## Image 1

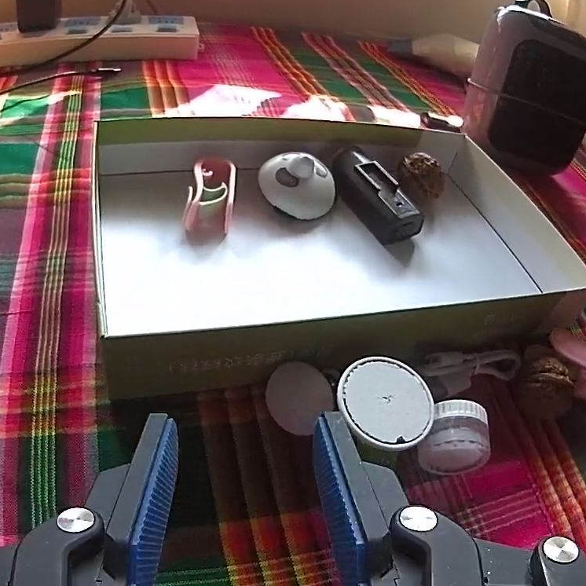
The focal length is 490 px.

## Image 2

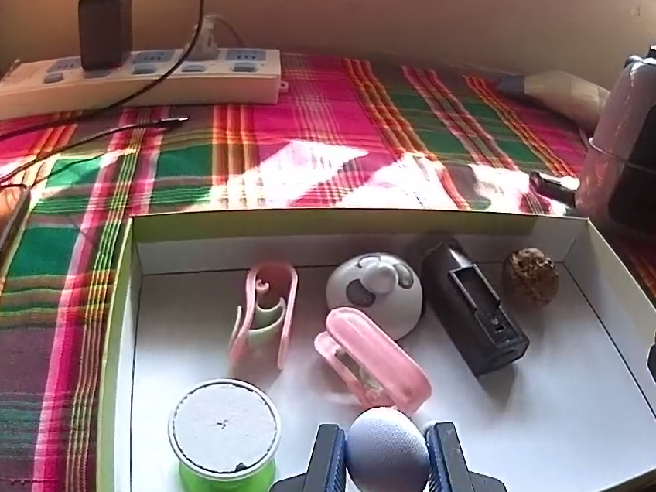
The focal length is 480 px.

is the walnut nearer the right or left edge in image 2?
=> right
